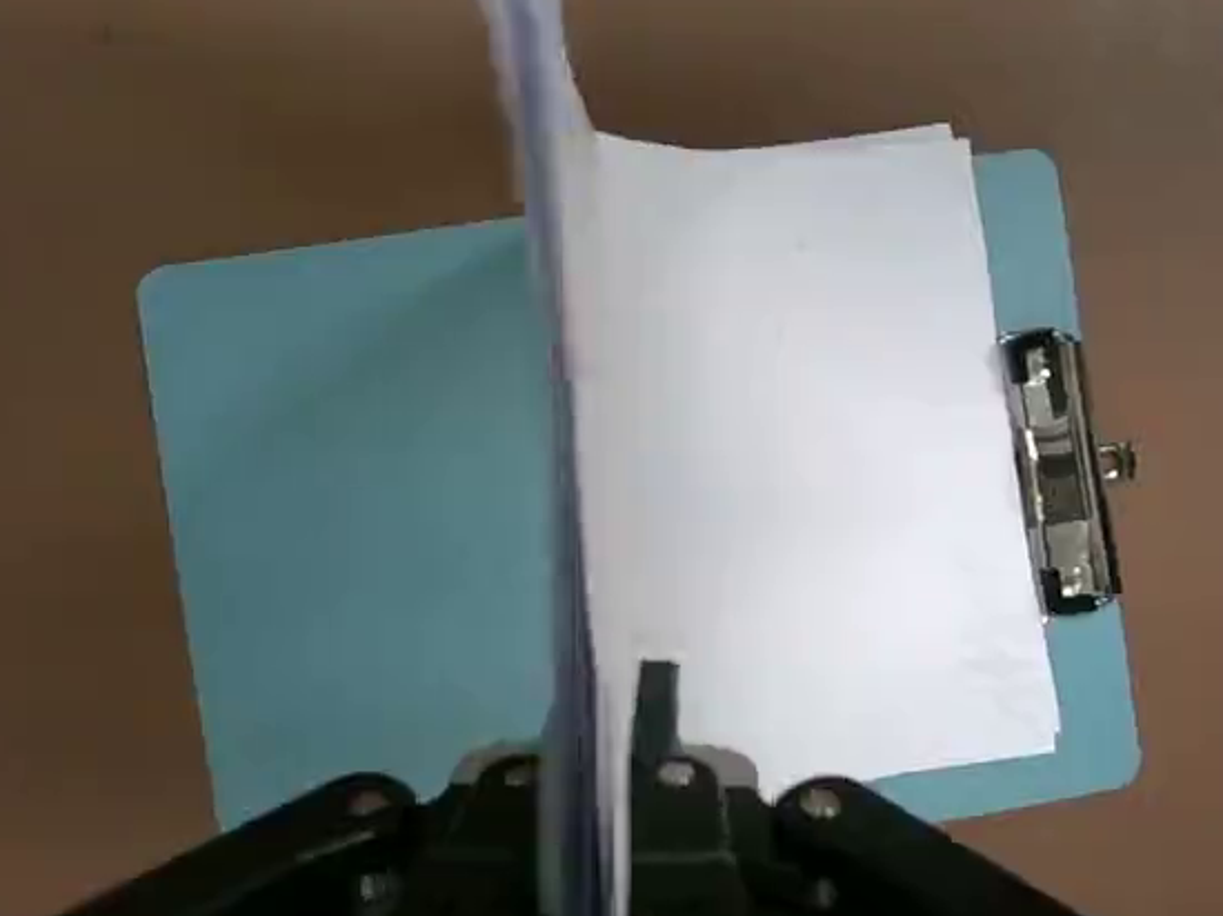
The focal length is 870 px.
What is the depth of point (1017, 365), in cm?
29.0
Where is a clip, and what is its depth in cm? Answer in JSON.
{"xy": [1057, 472], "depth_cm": 29.0}
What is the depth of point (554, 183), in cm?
22.7
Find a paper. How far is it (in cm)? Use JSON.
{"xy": [801, 436], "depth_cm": 28.5}
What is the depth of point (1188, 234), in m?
0.297
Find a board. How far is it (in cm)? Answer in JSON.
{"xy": [336, 481], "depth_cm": 27.8}
